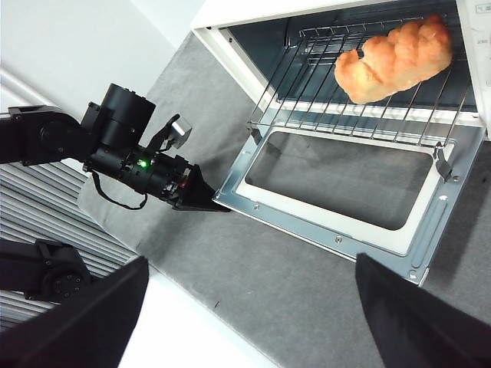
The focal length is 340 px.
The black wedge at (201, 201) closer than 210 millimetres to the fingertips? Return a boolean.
False
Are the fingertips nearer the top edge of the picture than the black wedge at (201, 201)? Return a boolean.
False
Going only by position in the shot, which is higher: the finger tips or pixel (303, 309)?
The finger tips
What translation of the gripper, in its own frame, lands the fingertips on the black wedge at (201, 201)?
Left by 72 millimetres, then down by 132 millimetres, then forward by 349 millimetres
